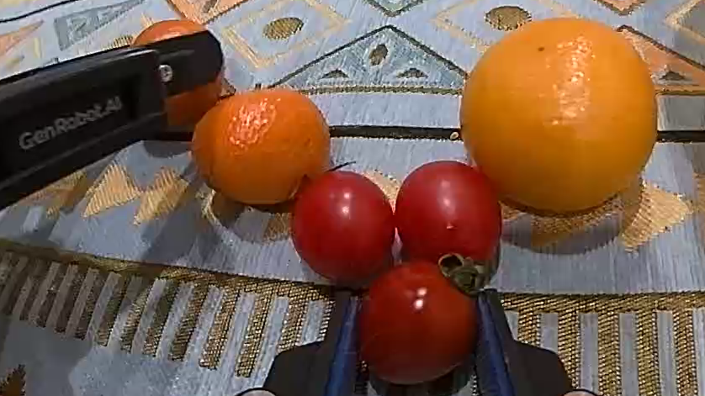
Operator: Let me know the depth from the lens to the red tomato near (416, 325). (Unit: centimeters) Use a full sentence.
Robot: The camera is separated from the red tomato near (416, 325) by 10.8cm.
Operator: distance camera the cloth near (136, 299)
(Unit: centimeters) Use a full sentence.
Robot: In this image, the depth of the cloth near (136, 299) is roughly 14.8cm.
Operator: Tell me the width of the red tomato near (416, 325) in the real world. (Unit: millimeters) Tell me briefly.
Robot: The estimated width of the red tomato near (416, 325) is 26mm.
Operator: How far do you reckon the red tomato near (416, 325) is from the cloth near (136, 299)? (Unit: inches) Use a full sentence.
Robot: The Euclidean distance from the red tomato near (416, 325) to the cloth near (136, 299) measures 3.9in.
